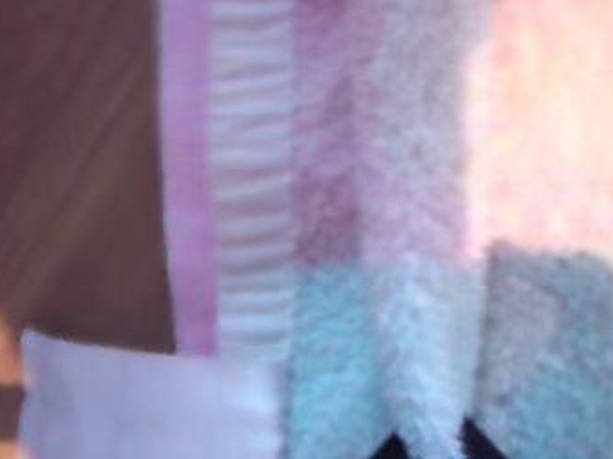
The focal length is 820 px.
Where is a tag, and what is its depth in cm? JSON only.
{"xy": [150, 427], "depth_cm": 14.9}
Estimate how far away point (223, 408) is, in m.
0.147
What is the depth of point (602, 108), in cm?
14.7
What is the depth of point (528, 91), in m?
0.145
